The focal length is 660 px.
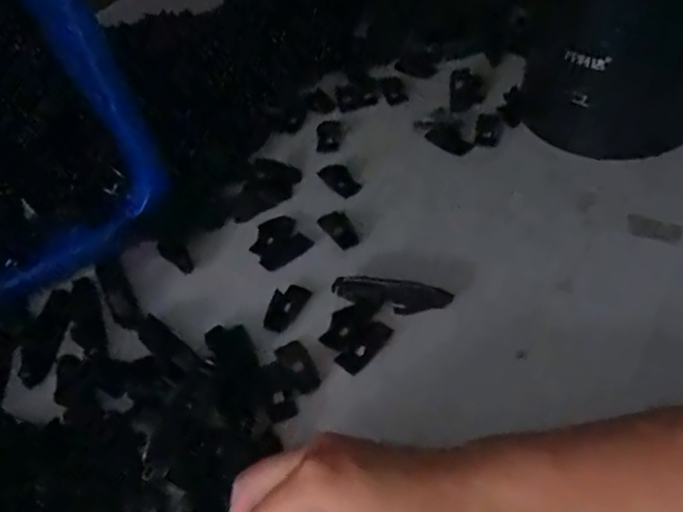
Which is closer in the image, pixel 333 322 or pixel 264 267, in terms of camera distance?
pixel 333 322

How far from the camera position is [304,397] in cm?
42.2

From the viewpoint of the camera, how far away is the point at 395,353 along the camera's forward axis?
0.438 metres

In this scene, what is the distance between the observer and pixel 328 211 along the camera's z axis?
53.7 cm

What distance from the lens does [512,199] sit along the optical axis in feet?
1.699

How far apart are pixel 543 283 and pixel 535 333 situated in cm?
4.3

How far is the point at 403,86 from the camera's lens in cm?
64.5

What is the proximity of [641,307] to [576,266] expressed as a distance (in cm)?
5.3

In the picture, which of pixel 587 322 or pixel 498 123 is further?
pixel 498 123

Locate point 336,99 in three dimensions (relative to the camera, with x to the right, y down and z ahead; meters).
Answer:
(-0.004, -0.154, 0.649)

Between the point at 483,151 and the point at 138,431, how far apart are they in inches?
13.85

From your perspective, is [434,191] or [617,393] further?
[434,191]

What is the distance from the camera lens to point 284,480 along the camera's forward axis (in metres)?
0.311

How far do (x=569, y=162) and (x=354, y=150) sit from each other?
181 mm

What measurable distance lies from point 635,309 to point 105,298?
38.3cm

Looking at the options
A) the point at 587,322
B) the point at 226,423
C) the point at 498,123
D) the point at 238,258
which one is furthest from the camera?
the point at 498,123

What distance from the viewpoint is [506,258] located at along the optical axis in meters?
0.487

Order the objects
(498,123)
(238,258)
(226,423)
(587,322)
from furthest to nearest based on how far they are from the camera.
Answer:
1. (498,123)
2. (238,258)
3. (587,322)
4. (226,423)

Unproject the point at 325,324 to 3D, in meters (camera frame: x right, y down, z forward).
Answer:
(-0.011, 0.047, 0.451)

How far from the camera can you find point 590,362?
43.1 cm

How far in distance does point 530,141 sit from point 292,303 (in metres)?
0.255

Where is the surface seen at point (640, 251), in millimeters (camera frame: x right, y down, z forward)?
(217, -3, 481)

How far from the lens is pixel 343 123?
61.6cm
